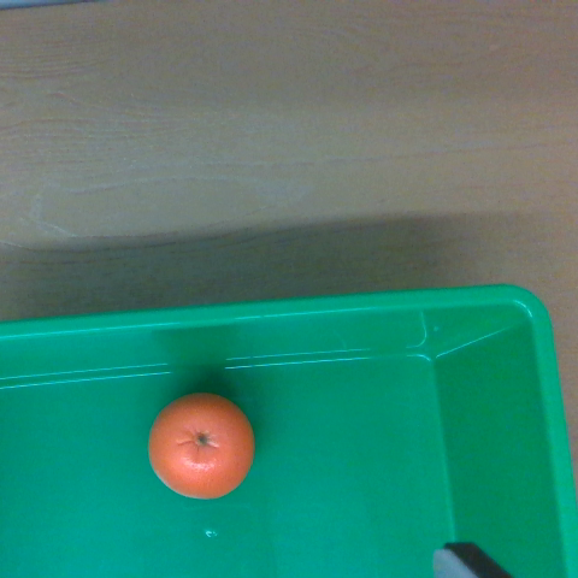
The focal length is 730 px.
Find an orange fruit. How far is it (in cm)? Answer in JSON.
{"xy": [201, 436], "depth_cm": 47.0}
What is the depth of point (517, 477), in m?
0.45
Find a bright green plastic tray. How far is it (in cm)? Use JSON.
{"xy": [405, 412], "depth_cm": 53.9}
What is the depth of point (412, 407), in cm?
53.9
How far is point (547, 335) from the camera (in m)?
0.42
